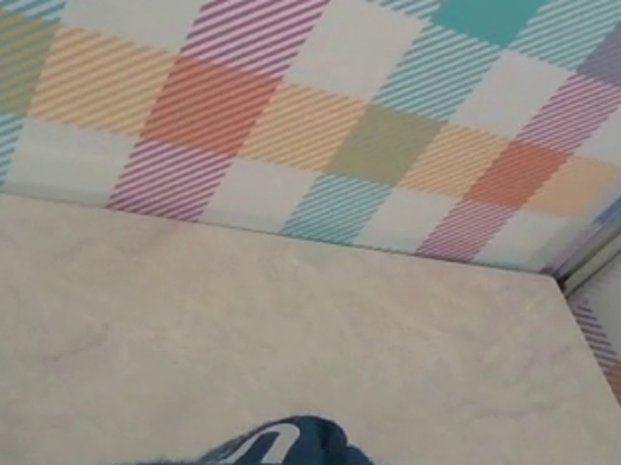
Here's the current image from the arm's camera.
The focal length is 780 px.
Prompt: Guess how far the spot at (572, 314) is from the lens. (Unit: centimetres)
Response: The spot at (572, 314) appears at a camera distance of 97.6 cm.

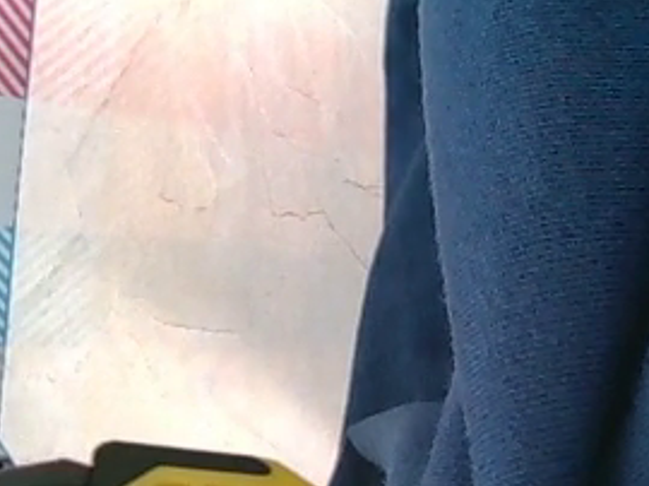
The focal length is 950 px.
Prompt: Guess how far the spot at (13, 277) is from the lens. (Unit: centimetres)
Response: The spot at (13, 277) appears at a camera distance of 64.4 cm.

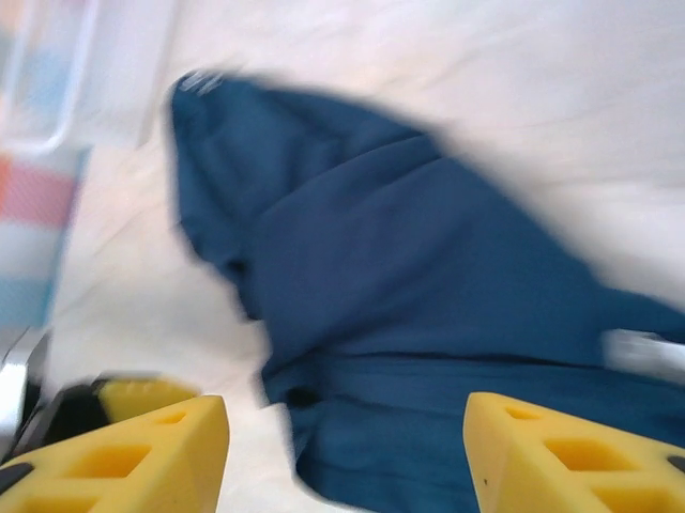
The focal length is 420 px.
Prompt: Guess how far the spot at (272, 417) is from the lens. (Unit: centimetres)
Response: The spot at (272, 417) appears at a camera distance of 35.7 cm.

